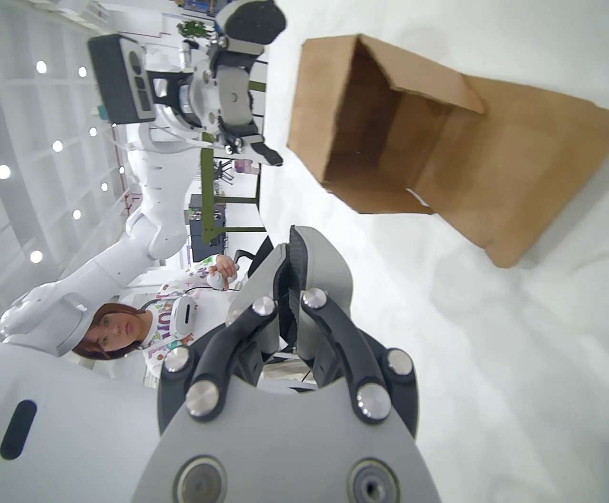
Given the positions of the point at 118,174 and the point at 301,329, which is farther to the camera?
the point at 118,174

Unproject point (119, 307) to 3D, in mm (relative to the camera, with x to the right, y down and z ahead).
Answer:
(-628, 235, 744)

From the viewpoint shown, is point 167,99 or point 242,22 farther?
point 167,99

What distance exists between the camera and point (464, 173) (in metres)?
0.137

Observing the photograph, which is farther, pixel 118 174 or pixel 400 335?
pixel 118 174

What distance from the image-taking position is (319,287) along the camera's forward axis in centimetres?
9.3

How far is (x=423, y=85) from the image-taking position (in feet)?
0.355

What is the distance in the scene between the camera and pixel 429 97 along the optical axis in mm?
108

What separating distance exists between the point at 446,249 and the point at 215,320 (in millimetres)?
854

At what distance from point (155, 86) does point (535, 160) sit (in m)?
0.343

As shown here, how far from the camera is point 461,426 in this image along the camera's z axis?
143mm

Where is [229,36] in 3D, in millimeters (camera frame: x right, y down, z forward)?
(-62, -171, 183)

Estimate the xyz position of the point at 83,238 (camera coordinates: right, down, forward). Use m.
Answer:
(-4.651, -0.009, 4.543)

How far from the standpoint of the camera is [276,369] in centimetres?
93.6

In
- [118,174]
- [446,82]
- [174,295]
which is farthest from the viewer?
[118,174]

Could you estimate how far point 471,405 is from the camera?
0.449ft

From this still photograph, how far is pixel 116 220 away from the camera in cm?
536.1

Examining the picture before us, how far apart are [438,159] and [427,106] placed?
0.134ft

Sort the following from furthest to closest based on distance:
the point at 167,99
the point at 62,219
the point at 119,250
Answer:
the point at 62,219
the point at 119,250
the point at 167,99

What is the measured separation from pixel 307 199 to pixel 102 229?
642.2 cm

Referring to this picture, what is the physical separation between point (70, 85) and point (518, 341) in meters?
6.473

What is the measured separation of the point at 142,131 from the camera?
313 millimetres

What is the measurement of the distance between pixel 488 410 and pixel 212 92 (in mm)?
346
